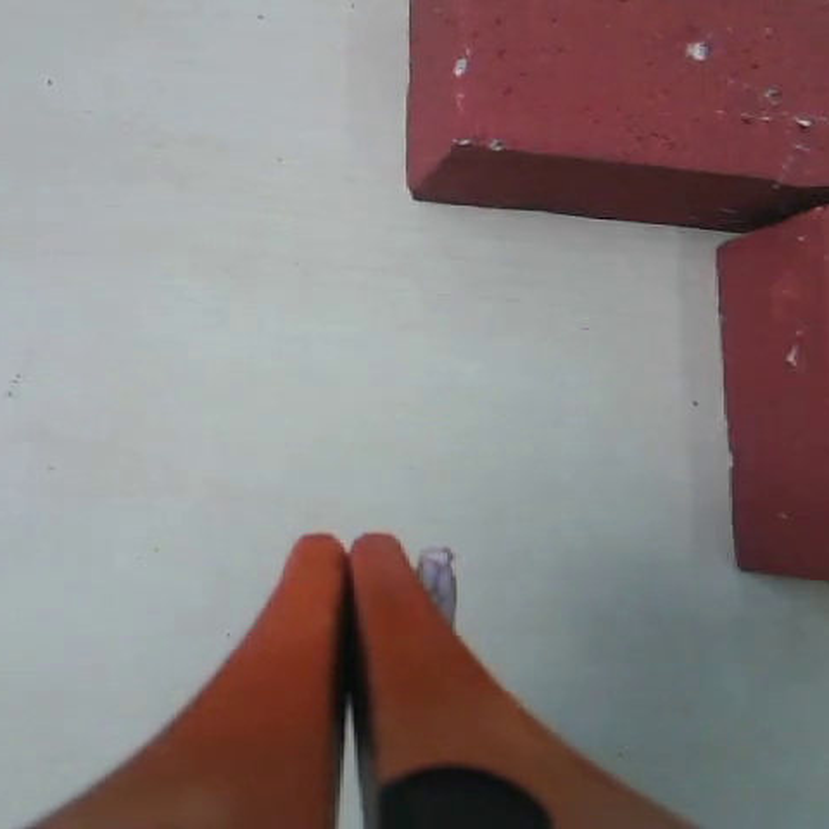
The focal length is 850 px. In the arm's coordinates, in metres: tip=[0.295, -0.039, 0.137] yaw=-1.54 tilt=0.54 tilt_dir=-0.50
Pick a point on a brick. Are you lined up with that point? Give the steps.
Brick: pixel (807, 284)
Going straight down, the gripper lands at: (200, 526)
Offset right in the picture ≈ 0.187 m
Offset up in the picture ≈ 0.078 m
Picture right, in the arm's axes = (cos(yaw), sin(yaw)) = (cos(-1.54), sin(-1.54)) = (0.031, -1.000)
Picture up, in the arm's axes = (-sin(yaw), cos(yaw)) = (1.000, 0.031)
Move = offset right * picture right + offset up * picture up = 0.187 * (0.031, -1.000) + 0.078 * (1.000, 0.031) = (0.084, -0.185) m
New position = tip + move = (0.295, -0.039) + (0.084, -0.185) = (0.379, -0.224) m
Distance to move = sqrt(0.084^2 + (-0.185)^2) = 0.203 m
Lined up (within 0.02 m)? 0.203 >= 0.02, so no
